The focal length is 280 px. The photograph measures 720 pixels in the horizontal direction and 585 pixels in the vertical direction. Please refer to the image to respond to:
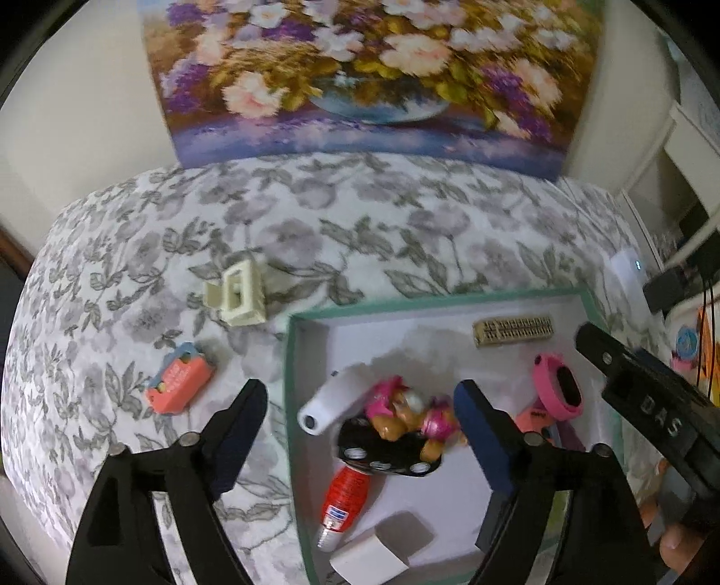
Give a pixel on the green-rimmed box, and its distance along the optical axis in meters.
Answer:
(432,299), 0.206 meters

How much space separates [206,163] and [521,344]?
0.465 m

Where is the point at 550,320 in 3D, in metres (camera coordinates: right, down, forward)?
(0.176, 0.010, 0.210)

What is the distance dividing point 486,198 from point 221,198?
327mm

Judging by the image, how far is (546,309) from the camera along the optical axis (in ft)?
0.749

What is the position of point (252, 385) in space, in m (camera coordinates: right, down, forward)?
(-0.040, 0.029, 0.096)

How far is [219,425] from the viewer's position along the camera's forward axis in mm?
74

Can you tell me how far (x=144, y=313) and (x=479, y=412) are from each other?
0.980 feet

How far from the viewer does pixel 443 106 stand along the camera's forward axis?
25.8cm

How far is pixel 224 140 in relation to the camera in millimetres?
301

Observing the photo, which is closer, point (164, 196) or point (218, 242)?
point (218, 242)

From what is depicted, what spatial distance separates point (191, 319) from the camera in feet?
0.761

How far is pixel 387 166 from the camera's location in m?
0.310

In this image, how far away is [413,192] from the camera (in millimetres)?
288

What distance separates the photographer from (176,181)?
0.320 metres

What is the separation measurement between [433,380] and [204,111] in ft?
1.384

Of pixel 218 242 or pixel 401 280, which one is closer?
pixel 401 280

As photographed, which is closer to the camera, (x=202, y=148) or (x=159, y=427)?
(x=159, y=427)

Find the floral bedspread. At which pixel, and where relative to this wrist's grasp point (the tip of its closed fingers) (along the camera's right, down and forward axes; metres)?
[360, 216], offset (0.002, -0.131, 0.145)
